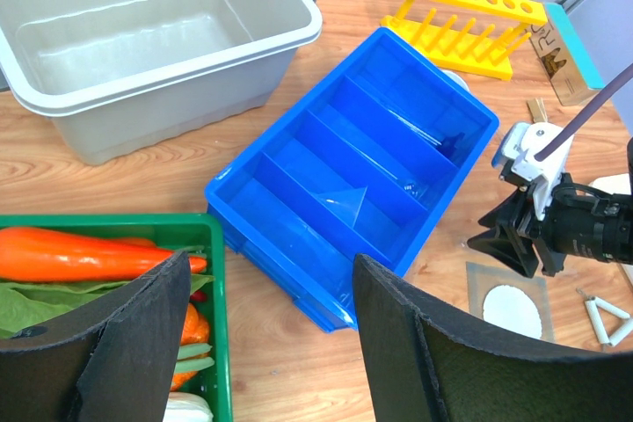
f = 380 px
- From the wrist camera's view, which side of the carrot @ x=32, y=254 faces away from the gripper: right or left?
A: right
B: left
- B: left
- To centre the carrot by trimming the frame, which side should I trim, right or left?
A: left
B: right
- B: right
